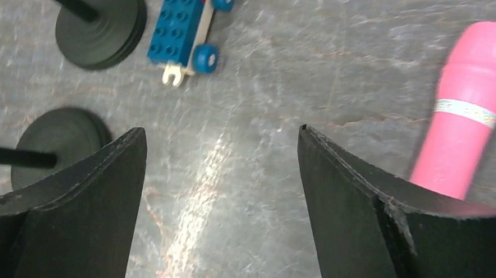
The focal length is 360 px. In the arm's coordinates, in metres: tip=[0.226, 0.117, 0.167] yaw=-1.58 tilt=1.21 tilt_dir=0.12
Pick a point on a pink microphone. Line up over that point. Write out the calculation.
Pink microphone: pixel (484, 66)
Spot straight below the gripper: (283, 167)
Offset right in the image ≈ 0.141 m
Offset up in the image ≈ 0.057 m
Image right, in the arm's axes = (cos(yaw), sin(yaw)) = (cos(-1.58), sin(-1.58)) = (-0.009, -1.000)
Image up, in the arm's axes = (-sin(yaw), cos(yaw)) = (1.000, -0.009)
Move = offset right · image right + offset up · image up = 0.141 · (-0.009, -1.000) + 0.057 · (1.000, -0.009) = (0.056, -0.142) m
Goal = tip + move = (0.226, 0.117) + (0.056, -0.142) = (0.282, -0.025) m
Distance to move = √(0.056² + (-0.142)²) = 0.153 m
Lined up before the move (within 0.02 m)? 0.153 ≥ 0.02, so no
